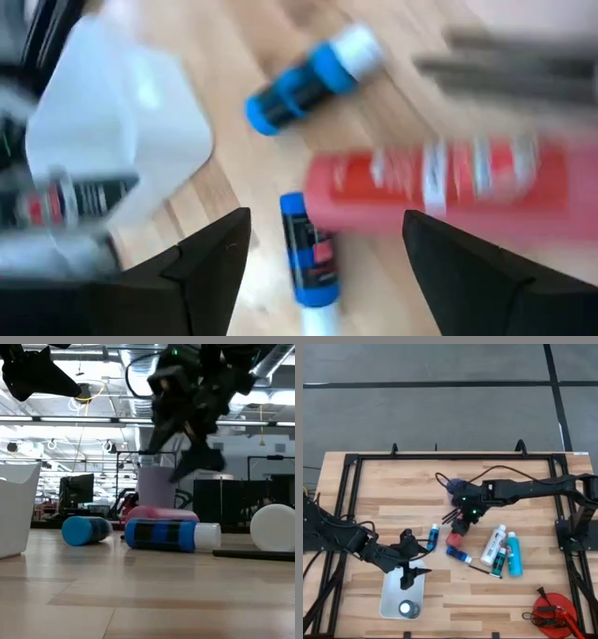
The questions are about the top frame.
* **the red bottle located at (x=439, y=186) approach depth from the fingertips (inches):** 1.1
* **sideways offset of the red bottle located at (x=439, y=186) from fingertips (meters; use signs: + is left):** -0.052
